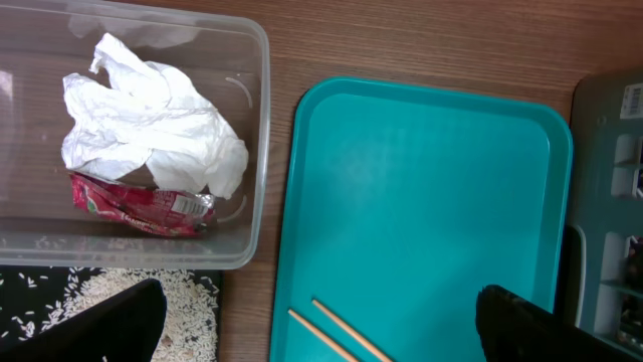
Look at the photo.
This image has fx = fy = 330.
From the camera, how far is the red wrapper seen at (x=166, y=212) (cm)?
30.8
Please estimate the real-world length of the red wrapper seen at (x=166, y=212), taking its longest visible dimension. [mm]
126
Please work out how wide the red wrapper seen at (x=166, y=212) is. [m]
0.038
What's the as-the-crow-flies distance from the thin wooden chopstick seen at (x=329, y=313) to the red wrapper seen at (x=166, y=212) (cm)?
19.3
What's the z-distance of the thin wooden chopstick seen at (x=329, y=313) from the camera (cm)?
34.5
